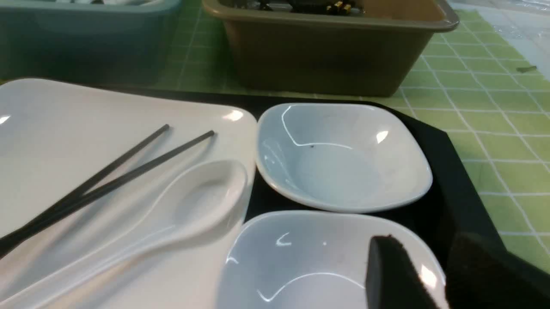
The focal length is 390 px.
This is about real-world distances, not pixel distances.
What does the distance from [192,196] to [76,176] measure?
0.09 metres

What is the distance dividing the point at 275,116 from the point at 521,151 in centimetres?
21.6

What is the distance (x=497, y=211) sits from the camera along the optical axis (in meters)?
0.29

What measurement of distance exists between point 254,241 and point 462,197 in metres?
0.14

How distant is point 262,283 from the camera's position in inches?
8.90

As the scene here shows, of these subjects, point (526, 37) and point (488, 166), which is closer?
point (488, 166)

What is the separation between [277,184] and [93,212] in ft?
0.41

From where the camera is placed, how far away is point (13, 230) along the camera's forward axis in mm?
247

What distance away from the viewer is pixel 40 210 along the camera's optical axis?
0.853 feet

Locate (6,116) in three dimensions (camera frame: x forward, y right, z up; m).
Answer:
(0.322, -0.228, 0.037)

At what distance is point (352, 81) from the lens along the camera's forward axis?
1.237 ft

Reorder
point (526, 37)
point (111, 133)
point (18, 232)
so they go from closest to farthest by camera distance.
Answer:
point (18, 232), point (111, 133), point (526, 37)

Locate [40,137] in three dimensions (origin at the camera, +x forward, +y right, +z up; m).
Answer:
(0.311, -0.193, 0.019)

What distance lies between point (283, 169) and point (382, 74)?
0.15 meters

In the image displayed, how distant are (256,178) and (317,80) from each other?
0.14 m

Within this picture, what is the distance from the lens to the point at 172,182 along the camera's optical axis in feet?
0.91

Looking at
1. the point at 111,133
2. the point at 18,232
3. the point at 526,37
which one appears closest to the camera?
the point at 18,232

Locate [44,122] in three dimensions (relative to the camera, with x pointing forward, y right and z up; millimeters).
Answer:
(323, -196, 32)

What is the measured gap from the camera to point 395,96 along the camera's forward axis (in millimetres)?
396

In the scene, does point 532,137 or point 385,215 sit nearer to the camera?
point 385,215

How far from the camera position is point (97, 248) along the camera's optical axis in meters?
0.24

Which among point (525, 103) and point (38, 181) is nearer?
point (38, 181)

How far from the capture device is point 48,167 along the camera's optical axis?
289 mm
